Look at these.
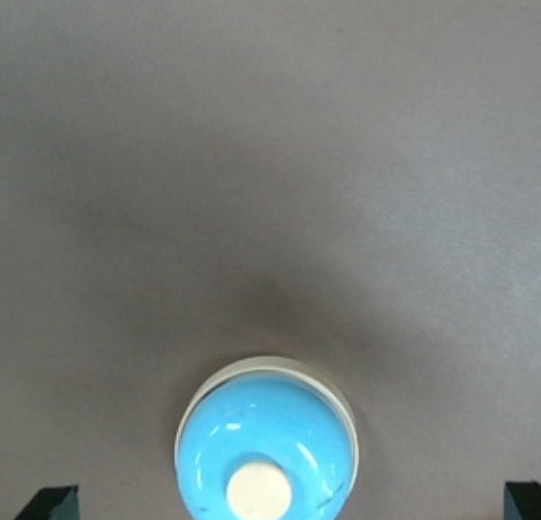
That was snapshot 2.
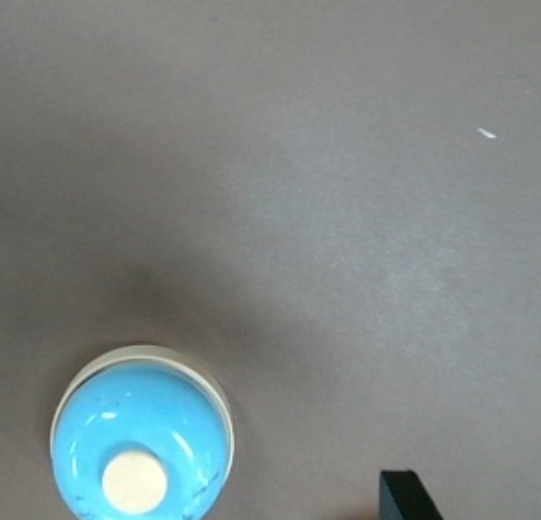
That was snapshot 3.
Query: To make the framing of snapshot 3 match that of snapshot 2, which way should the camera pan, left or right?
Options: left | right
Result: left
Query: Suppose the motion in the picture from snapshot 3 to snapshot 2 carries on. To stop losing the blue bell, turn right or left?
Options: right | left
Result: right
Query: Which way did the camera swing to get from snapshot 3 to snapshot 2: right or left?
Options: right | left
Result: left
